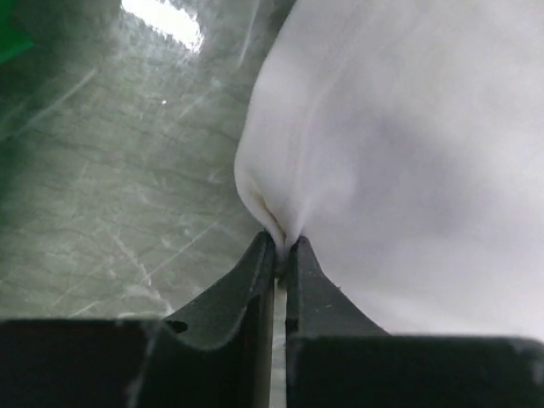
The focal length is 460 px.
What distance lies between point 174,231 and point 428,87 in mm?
101

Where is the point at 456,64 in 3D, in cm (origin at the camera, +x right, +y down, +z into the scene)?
(5.5, -4.2, 13.1)

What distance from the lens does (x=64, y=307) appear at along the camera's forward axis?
192 mm

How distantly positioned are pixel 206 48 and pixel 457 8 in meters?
0.072

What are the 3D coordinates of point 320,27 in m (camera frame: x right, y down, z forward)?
(0.014, -0.050, 0.126)

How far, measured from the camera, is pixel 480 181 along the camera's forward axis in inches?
6.02

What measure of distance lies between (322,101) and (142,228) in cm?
8.0

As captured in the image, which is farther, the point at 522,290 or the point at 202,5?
the point at 522,290

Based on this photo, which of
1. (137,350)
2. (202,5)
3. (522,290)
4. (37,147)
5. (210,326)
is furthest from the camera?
(522,290)

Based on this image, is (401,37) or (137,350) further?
(401,37)

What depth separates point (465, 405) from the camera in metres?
0.030

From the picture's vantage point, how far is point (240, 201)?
16.2 centimetres

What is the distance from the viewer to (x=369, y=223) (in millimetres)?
162

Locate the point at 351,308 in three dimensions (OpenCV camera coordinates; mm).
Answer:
(15, 20, 86)

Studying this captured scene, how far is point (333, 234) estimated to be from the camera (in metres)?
0.164

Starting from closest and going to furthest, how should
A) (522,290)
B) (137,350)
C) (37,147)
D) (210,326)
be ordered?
(137,350), (210,326), (37,147), (522,290)

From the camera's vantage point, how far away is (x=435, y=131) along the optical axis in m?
0.143

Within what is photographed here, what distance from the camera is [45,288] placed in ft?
0.609

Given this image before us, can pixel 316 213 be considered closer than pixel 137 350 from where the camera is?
No

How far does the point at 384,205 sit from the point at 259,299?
7.9cm

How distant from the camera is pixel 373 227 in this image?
0.534 feet

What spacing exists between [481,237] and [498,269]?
0.061 feet

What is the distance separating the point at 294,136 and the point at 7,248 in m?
0.115
